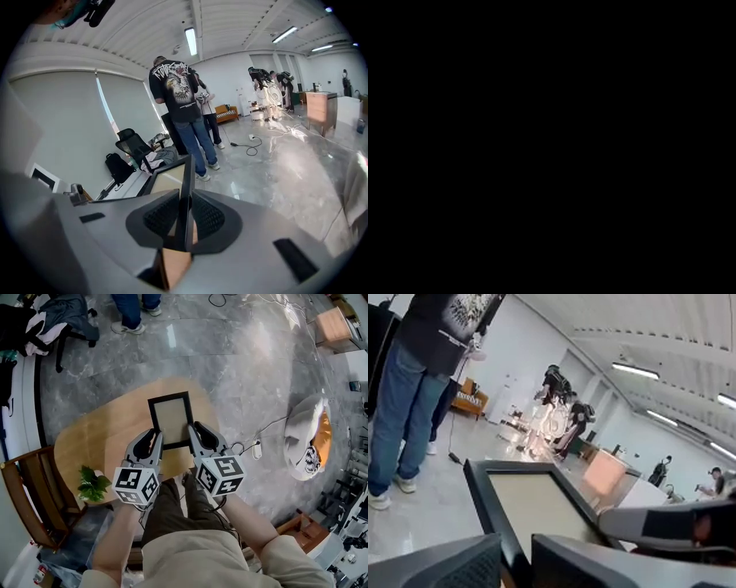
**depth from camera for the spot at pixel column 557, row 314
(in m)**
Maybe 3.78 m.

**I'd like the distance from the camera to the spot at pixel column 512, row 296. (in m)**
Its depth is about 3.26 m.

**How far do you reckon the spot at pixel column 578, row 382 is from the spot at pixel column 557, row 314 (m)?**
1.97 m

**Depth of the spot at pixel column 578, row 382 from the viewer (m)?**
Its depth is about 5.23 m.

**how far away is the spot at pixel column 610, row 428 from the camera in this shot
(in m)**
Estimated at 6.31 m.

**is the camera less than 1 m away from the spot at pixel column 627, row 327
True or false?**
false

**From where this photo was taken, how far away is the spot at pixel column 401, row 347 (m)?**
I'd say 0.55 m.

